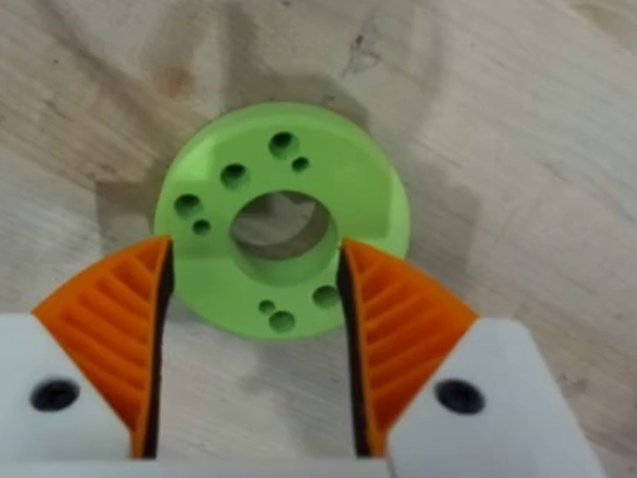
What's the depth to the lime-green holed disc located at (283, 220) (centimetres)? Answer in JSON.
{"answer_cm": 23.7}
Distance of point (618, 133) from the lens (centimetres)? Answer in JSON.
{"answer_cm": 23.9}
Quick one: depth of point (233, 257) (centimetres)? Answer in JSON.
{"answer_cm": 21.6}
